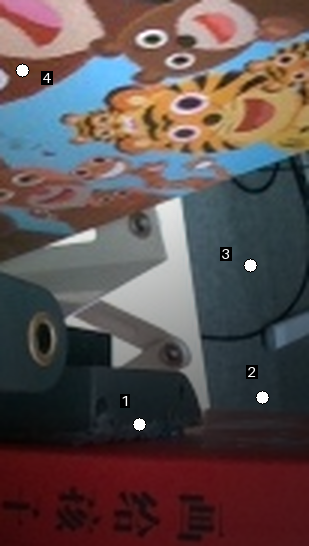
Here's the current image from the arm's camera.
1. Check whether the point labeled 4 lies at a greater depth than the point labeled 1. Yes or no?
yes
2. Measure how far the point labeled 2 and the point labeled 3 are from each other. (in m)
0.37m
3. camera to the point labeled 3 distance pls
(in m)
1.81m
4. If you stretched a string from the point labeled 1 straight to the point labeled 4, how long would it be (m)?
0.08m
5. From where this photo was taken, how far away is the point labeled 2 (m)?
1.83m
